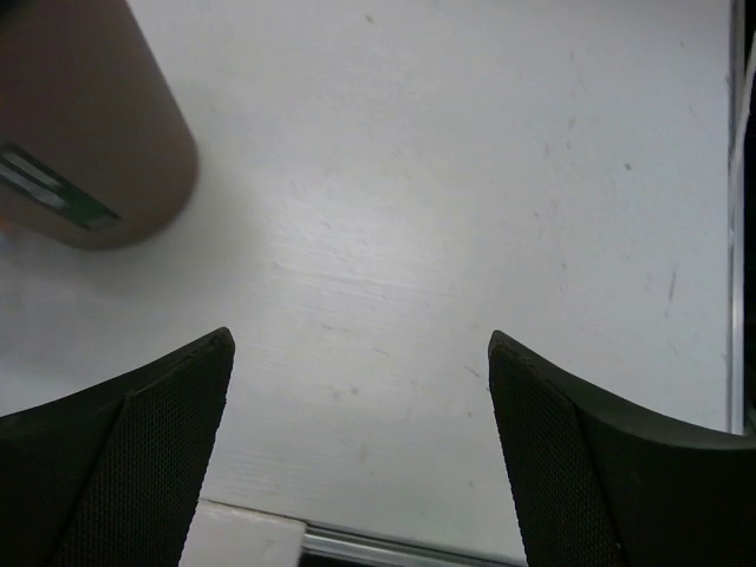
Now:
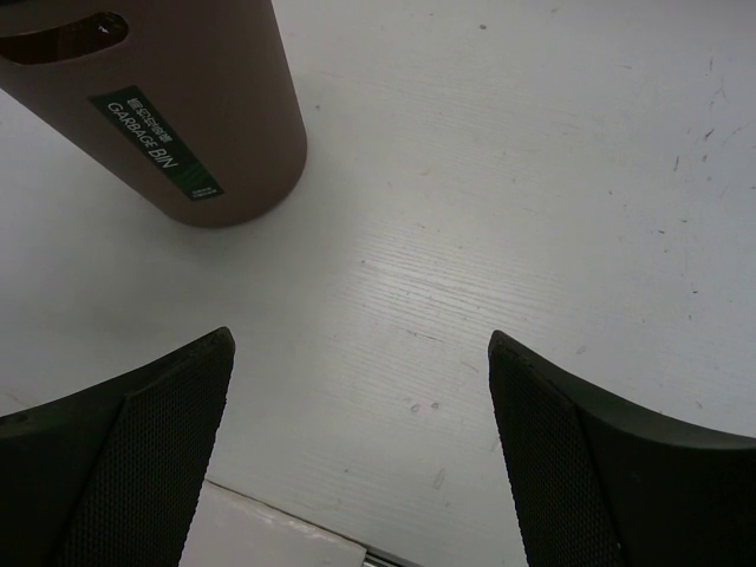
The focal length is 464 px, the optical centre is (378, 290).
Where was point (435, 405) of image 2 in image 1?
[354, 391]
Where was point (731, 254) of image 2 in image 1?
[591, 231]
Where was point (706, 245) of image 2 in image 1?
[572, 224]
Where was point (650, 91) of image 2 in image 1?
[523, 83]
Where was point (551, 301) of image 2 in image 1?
[447, 286]
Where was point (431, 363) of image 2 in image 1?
[347, 353]
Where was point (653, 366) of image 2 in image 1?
[534, 334]
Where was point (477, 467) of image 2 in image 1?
[395, 438]
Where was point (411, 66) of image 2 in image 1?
[303, 61]
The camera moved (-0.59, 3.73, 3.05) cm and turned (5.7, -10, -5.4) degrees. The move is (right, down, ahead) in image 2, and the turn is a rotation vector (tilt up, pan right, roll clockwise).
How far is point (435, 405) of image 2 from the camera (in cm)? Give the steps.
Same point in image 1: (354, 391)
Lens distortion: small
Without the rotation = (354, 391) rotated by (-5.7, 10, 5.4) degrees = (424, 442)
Shift in y = 442 - 405 = 37 px
Pixels from centre = 442 - 290 = 152 px
Depth = (focal length * move down - pixels from centre * move ahead) / shift = (464 * 3.73 - 152 * 3.05) / 37 = (1730.72 - 463.6) / 37 = 1267.12 / 37 = 34.2 cm
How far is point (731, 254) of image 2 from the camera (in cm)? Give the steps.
Same point in image 1: (591, 231)
Lens distortion: small
Without the rotation = (591, 231) rotated by (-5.7, 10, 5.4) degrees = (700, 300)
Shift in y = 300 - 254 = 46 px
Pixels from centre = 300 - 290 = 10 px
Depth = (focal length * move down - pixels from centre * move ahead) / shift = (464 * 3.73 - 10 * 3.05) / 46 = (1730.72 - 30.5) / 46 = 1700.22 / 46 = 37.0 cm
